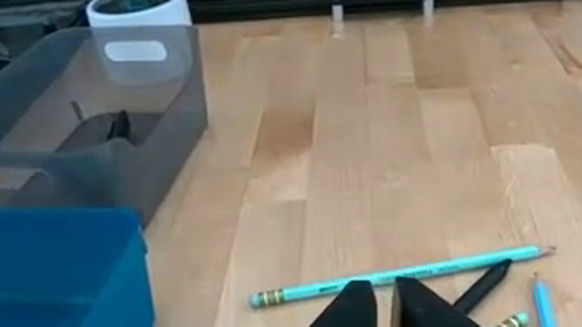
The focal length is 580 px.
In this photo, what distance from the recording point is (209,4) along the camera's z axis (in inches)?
29.49

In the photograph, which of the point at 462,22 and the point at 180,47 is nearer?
the point at 180,47

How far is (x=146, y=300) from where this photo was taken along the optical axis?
0.324 meters

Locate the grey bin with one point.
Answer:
[101,126]

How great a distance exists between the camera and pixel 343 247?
376mm

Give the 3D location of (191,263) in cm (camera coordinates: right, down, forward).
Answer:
(-6.4, 6.5, 38.0)

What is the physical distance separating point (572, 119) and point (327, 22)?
325mm

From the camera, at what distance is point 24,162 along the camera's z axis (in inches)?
14.26

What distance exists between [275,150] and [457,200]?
156 mm

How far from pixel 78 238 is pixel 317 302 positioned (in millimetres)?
142

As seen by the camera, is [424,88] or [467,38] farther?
[467,38]

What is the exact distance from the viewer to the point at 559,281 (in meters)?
0.328

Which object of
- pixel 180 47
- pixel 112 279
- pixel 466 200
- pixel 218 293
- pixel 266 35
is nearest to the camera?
pixel 112 279

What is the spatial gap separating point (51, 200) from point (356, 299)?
32.8 cm

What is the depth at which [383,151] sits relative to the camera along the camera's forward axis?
461mm

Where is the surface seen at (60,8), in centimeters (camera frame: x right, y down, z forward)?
(-112.8, -75.8, 298.6)

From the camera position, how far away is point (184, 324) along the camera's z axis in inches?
13.30

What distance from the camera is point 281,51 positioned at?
643mm
